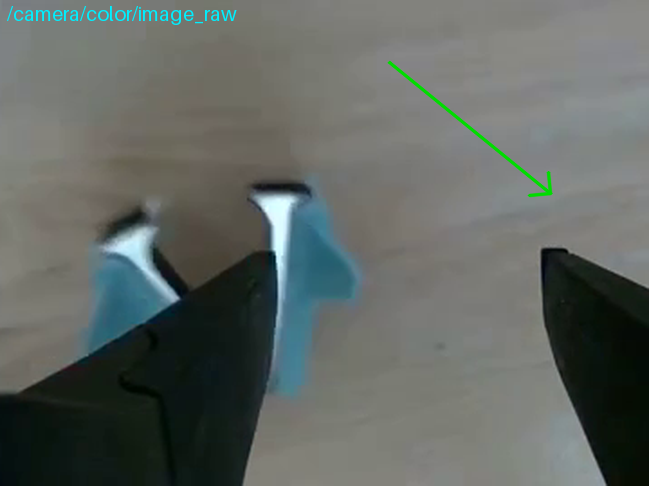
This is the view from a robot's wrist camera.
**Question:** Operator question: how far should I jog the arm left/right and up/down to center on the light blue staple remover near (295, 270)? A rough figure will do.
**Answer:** left by 0.02 m, down by 0.01 m

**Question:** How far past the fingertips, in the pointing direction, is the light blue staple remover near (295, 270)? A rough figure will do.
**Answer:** 0.02 m

